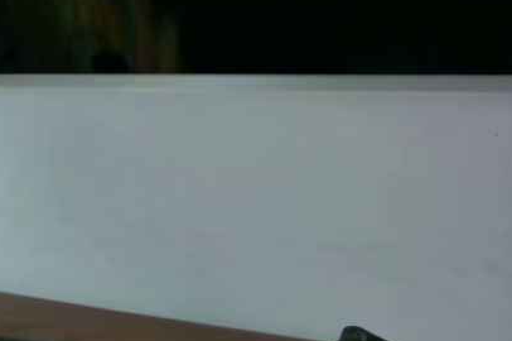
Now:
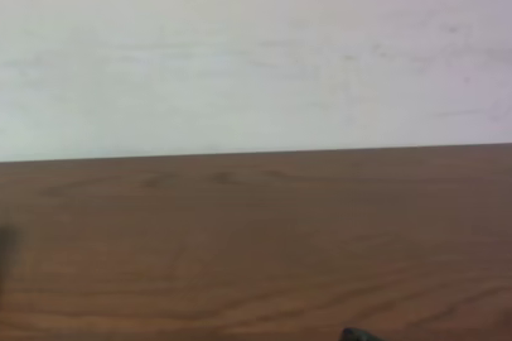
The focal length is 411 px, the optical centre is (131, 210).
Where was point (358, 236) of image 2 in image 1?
out of view
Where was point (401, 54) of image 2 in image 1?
out of view
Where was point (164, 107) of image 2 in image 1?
[259, 284]
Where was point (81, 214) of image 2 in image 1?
out of view
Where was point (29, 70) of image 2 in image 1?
[139, 233]
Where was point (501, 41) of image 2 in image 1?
out of view
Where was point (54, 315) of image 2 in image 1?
out of view
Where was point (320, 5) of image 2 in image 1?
[426, 216]
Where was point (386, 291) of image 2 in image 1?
out of view
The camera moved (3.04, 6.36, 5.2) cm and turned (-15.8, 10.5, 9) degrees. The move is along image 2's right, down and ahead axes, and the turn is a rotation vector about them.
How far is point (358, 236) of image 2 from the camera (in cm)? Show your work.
Same point in image 1: out of view, so can't triangulate
Depth by eye ~ 41.9 cm
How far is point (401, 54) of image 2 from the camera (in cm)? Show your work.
Same point in image 1: out of view, so can't triangulate
Depth by eye ~ 54.7 cm
